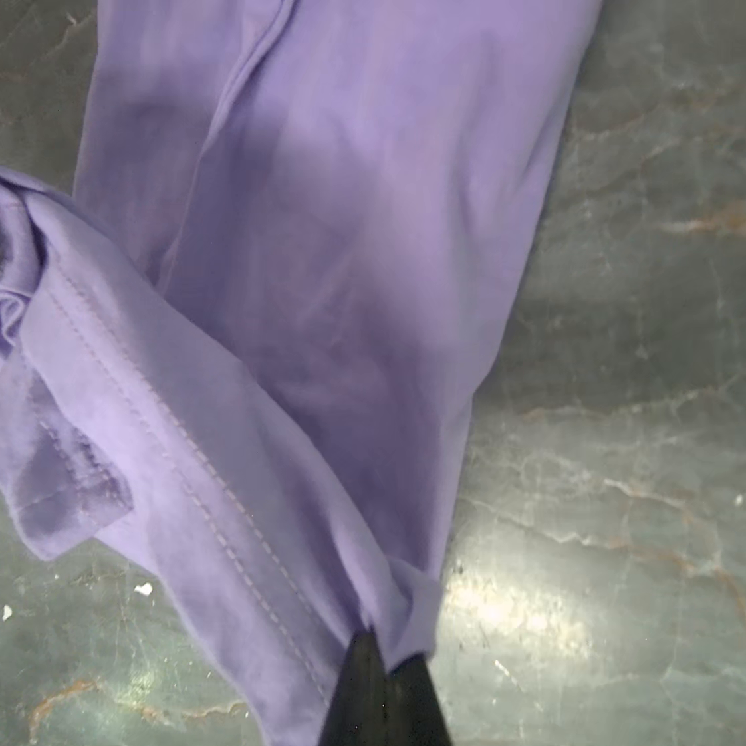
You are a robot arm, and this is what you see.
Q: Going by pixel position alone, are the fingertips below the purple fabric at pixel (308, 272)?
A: yes
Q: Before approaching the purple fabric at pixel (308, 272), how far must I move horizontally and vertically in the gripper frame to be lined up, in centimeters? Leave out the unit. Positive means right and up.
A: [-2.9, 5.3]
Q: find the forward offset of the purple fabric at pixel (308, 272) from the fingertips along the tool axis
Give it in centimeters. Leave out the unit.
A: 10.4
